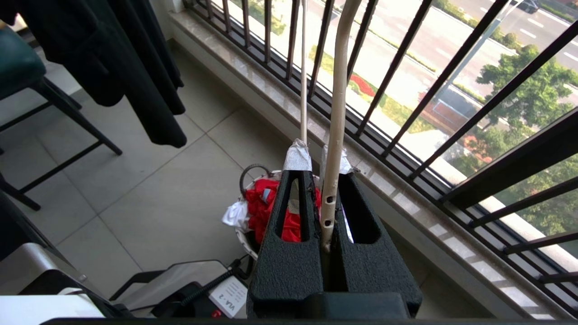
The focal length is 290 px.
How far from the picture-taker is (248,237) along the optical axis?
3.235 feet

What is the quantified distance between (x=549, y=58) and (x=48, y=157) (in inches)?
71.65

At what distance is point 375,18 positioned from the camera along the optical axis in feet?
2.556

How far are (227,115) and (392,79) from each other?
0.891 metres

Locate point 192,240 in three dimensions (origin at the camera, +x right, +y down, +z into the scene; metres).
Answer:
(-0.414, 0.330, 1.234)

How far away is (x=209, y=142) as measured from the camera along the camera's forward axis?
4.715 ft

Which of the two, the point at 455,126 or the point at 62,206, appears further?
the point at 62,206

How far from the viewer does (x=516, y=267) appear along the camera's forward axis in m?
0.937

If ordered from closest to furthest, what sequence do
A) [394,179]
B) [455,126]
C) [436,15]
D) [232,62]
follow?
[436,15] → [455,126] → [394,179] → [232,62]

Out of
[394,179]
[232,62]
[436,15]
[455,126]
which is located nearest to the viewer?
[436,15]

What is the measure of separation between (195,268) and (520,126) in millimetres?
1001

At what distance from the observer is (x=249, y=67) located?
130.2cm

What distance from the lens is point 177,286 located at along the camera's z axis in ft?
3.048

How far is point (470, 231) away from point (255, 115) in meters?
1.053

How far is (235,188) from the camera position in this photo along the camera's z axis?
134.5 centimetres

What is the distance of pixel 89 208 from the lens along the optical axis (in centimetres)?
127.4

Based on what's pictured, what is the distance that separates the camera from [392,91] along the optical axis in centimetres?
90.9

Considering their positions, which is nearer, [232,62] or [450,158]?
[450,158]

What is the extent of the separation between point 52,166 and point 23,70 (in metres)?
0.633

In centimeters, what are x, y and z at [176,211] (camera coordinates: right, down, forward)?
(-50.2, 21.5, 128.5)

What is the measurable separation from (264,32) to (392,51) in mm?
614

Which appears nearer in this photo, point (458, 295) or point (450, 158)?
point (450, 158)

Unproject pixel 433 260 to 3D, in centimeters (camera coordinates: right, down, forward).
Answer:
(56.0, 38.9, 115.1)
